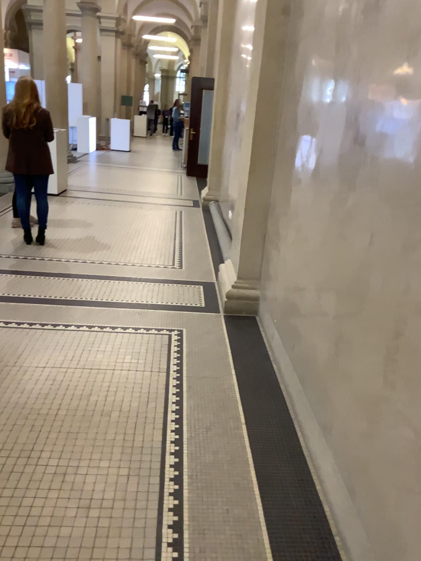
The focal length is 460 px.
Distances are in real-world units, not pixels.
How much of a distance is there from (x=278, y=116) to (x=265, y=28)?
1.94 feet

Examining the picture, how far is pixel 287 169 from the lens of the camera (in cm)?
293

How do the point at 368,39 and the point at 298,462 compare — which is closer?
the point at 368,39

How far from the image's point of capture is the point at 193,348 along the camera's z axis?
312 centimetres

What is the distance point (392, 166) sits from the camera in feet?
4.95

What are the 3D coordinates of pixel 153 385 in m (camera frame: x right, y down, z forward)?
(-0.33, 0.61, 2.65)

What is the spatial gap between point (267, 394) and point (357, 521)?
1.07 meters

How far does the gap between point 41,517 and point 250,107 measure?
110 inches

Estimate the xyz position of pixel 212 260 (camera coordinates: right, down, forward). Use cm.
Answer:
(1, -19, 481)

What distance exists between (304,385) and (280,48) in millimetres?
2188

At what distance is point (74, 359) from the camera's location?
9.36 ft

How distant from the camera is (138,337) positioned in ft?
10.5

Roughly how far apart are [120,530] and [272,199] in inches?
92.5

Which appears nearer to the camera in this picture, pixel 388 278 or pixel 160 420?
pixel 388 278

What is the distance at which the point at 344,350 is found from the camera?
72.6 inches

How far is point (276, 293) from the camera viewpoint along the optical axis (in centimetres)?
310

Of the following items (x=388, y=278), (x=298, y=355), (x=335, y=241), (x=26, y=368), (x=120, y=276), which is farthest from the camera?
(x=120, y=276)

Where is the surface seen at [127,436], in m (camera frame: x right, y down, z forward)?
(-0.40, 0.75, 2.23)

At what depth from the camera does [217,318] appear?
3613 millimetres

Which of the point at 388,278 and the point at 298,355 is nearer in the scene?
the point at 388,278

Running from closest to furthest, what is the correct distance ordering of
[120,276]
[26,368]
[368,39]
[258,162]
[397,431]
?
1. [397,431]
2. [368,39]
3. [26,368]
4. [258,162]
5. [120,276]

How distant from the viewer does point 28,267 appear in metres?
4.33

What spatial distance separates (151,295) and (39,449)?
1.93m
